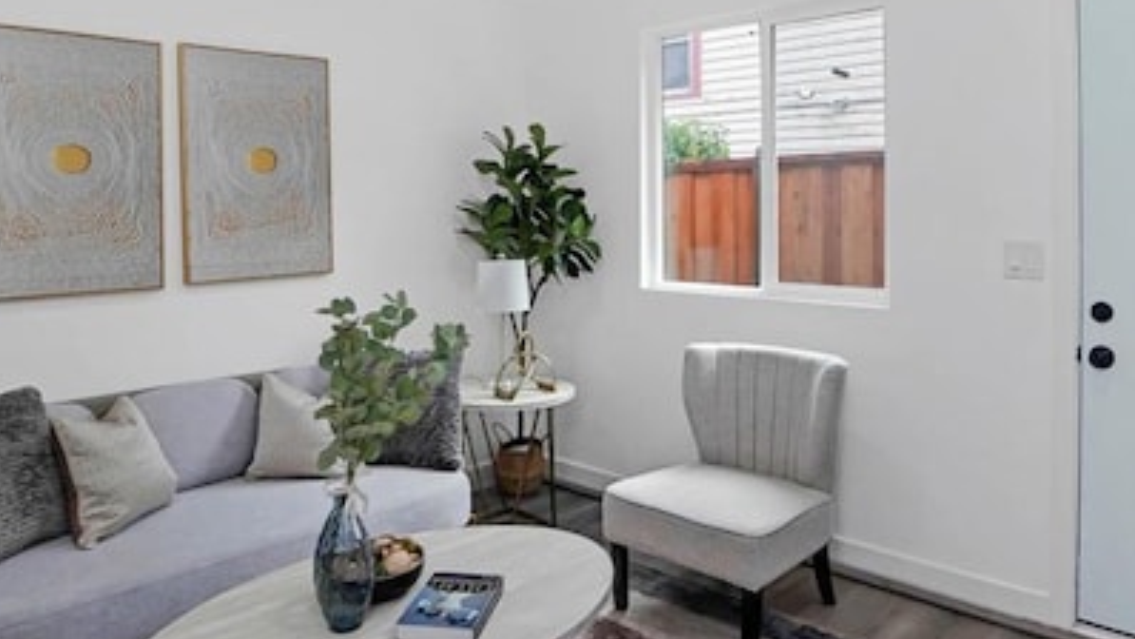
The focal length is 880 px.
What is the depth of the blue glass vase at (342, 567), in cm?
193.5
